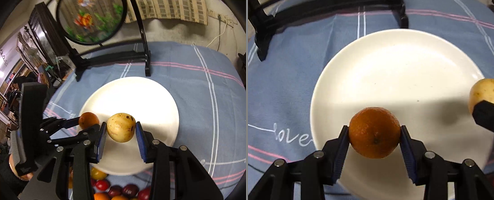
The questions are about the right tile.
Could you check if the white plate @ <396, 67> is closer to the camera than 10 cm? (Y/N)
N
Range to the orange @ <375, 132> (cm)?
9.9 cm, roughly.
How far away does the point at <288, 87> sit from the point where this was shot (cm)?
I'd say 20.0 cm.
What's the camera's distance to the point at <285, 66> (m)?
It's 0.220 m away.
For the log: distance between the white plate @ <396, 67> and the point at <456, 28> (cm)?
roughly 19.8 cm
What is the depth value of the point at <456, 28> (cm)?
Estimated at 23.9 cm.
